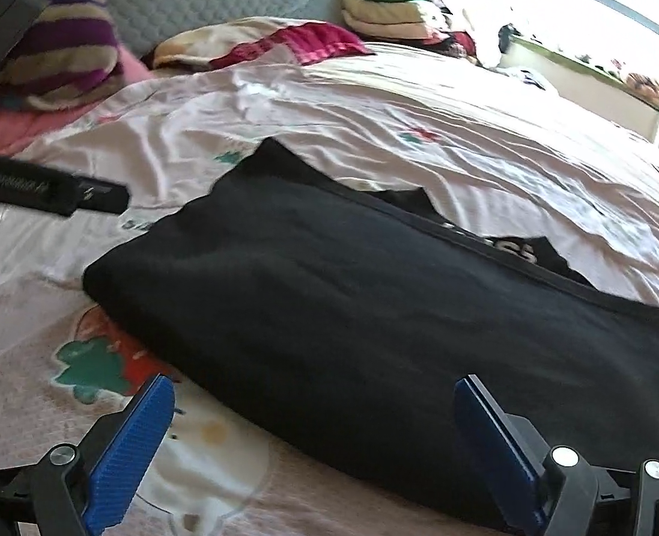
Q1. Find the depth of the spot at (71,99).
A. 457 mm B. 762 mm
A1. A

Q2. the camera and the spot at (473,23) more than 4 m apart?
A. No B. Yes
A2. A

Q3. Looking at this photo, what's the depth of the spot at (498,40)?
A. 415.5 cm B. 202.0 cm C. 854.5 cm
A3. B

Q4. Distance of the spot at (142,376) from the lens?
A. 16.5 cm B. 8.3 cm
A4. A

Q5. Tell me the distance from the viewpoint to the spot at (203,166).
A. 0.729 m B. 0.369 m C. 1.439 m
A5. B

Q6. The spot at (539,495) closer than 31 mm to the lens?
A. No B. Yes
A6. A

